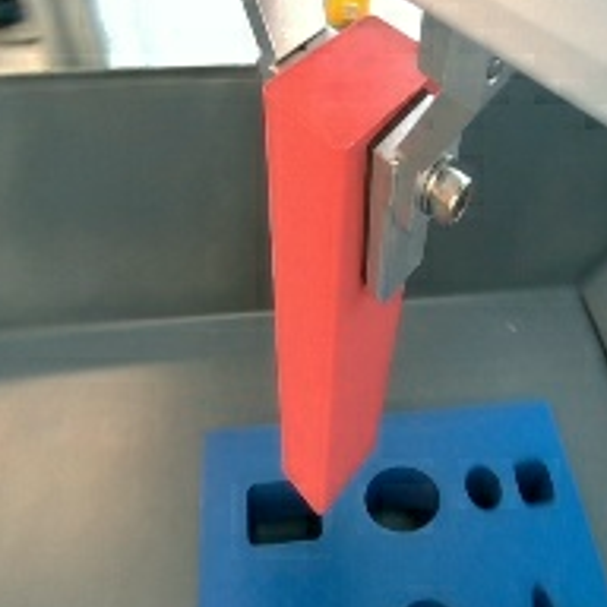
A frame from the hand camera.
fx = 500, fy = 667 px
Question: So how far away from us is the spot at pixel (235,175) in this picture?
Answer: 367 mm.

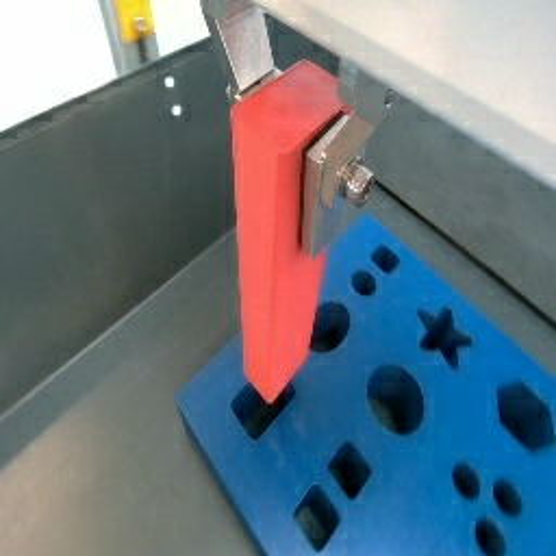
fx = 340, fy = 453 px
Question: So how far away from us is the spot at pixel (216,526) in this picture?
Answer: 249 mm.

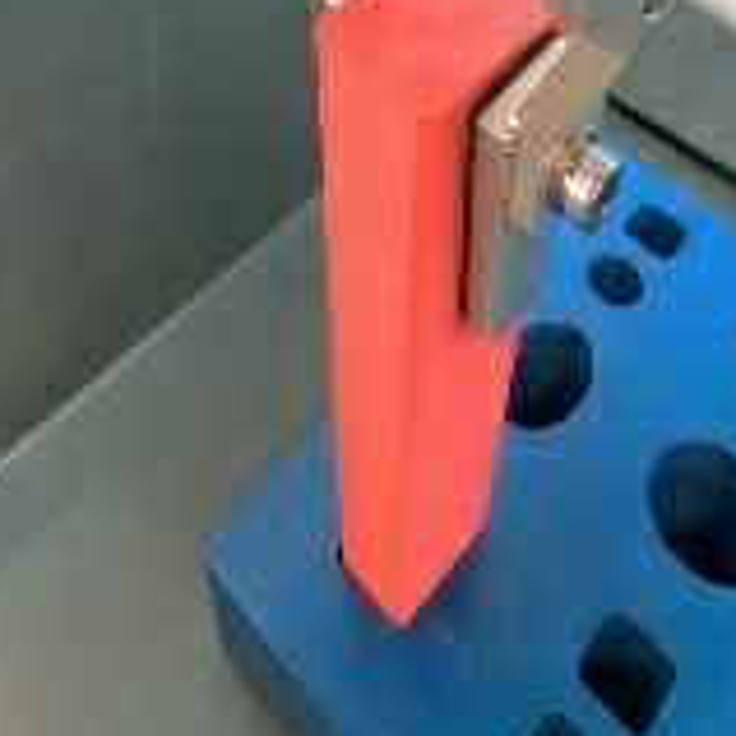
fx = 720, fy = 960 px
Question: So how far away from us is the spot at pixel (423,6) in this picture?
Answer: 116 mm.

